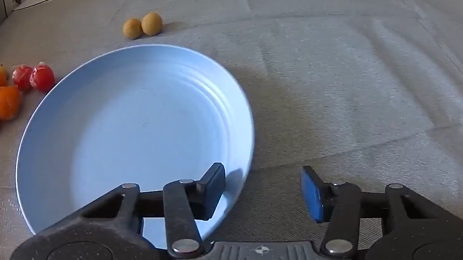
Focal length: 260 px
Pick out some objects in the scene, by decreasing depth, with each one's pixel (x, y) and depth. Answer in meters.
- light brown ball: [152, 23]; 0.269 m
- light brown ball: [132, 29]; 0.268 m
- red fruit: [42, 78]; 0.204 m
- light blue plate: [151, 116]; 0.203 m

